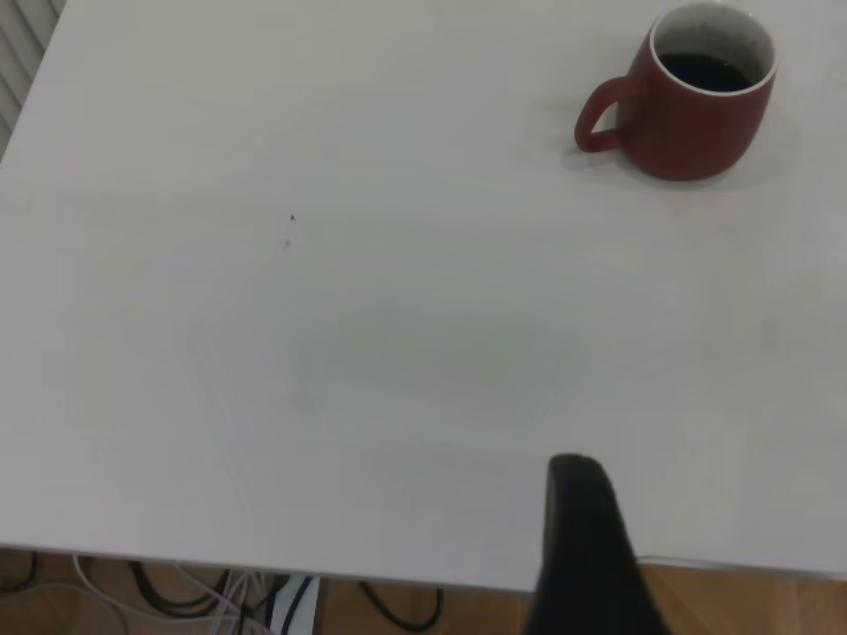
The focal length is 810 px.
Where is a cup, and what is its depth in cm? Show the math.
Pixel: (694, 114)
Edge pixels: (630, 68), (763, 118)
Apparent span = sqrt((763 - 630)^2 + (118 - 68)^2) = 142 px
Physical span: about 9.0 cm
Distance = focal length * physical span / apparent span = 810 * 9.0 / 142 = 51.3 cm
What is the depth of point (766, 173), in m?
0.574
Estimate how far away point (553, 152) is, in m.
0.589
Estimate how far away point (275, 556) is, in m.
0.475
